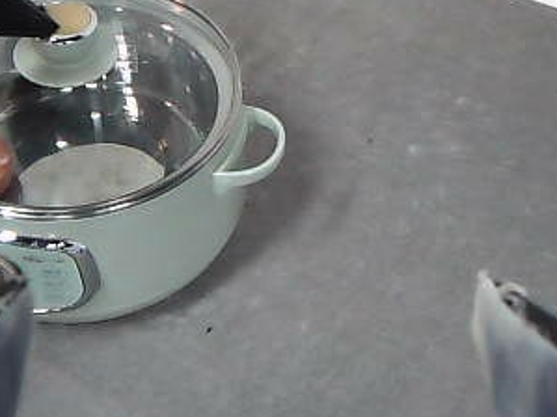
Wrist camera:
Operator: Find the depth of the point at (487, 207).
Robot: It's roughly 69.7 cm from the lens.
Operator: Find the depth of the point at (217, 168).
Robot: It's roughly 55.3 cm from the lens.
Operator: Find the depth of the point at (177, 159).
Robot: It's roughly 65.1 cm from the lens.
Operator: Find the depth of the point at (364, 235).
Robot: It's roughly 67.3 cm from the lens.
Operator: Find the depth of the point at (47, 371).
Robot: It's roughly 58.6 cm from the lens.
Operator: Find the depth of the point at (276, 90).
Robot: It's roughly 76.9 cm from the lens.
